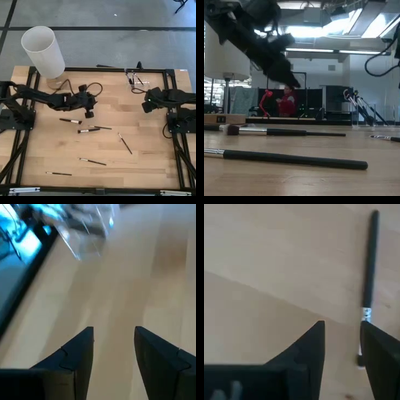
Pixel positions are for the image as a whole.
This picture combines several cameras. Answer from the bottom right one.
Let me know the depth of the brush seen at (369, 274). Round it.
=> It's about 6in away.
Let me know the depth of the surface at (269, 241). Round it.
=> It's about 6in away.
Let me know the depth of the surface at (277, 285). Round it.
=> It's about 6in away.
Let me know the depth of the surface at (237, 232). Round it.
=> It's about 6in away.
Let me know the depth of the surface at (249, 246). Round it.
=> It's about 6in away.
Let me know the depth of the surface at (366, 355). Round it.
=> It's about 4in away.
